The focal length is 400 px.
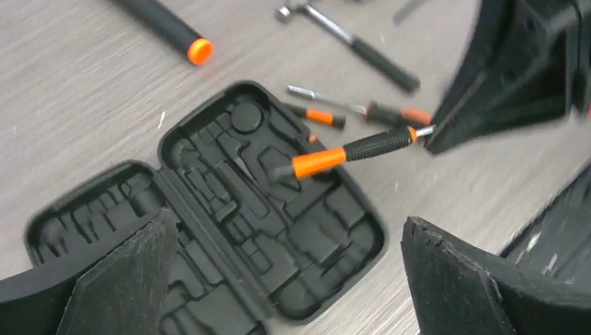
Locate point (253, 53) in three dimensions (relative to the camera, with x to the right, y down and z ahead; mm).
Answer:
(-56, -150, 527)

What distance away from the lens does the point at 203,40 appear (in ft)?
1.628

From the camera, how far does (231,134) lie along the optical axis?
0.457 m

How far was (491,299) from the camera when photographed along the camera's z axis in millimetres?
79

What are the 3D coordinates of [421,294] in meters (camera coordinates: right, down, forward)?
(0.039, 0.039, 0.121)

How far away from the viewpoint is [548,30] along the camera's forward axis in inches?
6.32

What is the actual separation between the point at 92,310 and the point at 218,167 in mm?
367

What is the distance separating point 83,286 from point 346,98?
453 millimetres

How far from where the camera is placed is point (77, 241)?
39.1cm

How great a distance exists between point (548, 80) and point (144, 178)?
38.6 cm

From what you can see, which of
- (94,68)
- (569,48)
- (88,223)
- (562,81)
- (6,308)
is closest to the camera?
(6,308)

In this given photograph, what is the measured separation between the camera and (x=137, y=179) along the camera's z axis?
0.443 metres

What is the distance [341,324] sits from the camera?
40.9 centimetres

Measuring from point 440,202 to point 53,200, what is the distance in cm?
44.2

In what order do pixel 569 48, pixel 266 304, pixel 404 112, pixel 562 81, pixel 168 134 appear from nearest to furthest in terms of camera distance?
pixel 569 48, pixel 562 81, pixel 266 304, pixel 168 134, pixel 404 112

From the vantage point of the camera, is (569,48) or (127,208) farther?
(127,208)

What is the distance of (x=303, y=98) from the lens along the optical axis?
505 mm

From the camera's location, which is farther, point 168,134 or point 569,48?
point 168,134

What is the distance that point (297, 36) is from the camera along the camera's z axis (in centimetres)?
53.9

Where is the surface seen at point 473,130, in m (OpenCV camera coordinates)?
(0.108, -0.023, 0.241)

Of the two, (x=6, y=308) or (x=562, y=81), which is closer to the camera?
(x=6, y=308)

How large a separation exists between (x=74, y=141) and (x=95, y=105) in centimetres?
5.1

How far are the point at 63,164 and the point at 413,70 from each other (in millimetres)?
447
